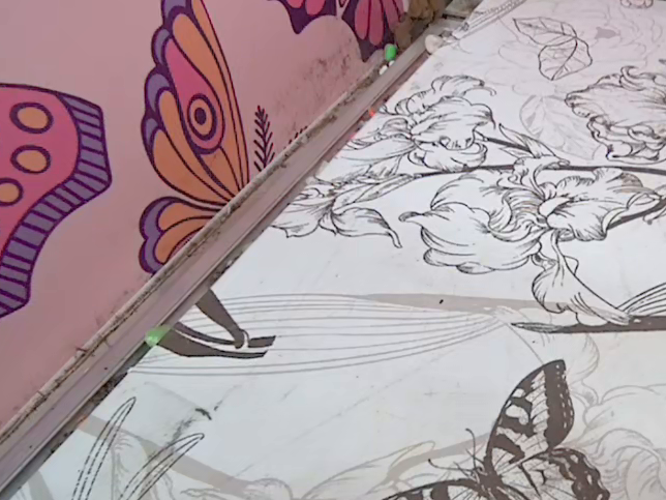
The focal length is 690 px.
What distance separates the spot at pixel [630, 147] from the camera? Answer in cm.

29.2 cm.

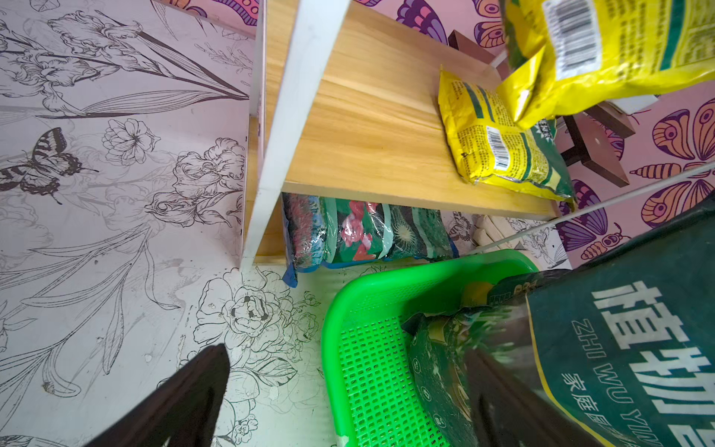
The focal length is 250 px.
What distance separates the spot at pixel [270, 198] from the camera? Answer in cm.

14.4 cm.

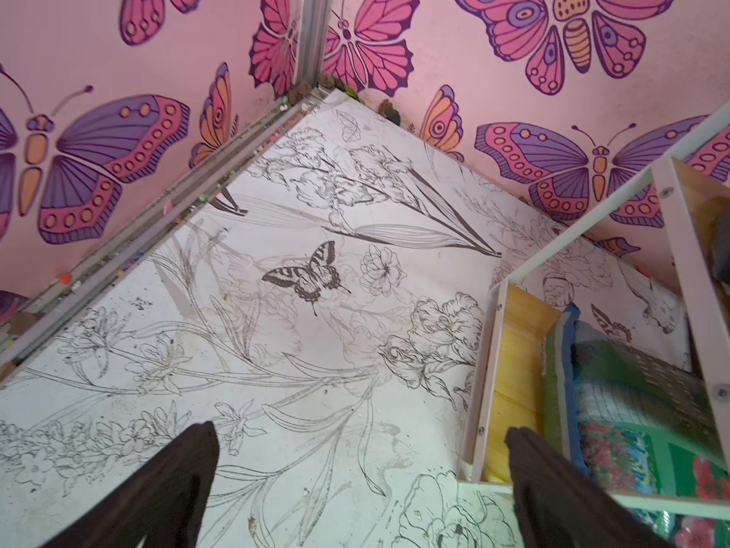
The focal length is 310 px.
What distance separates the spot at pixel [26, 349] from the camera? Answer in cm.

23.3 cm.

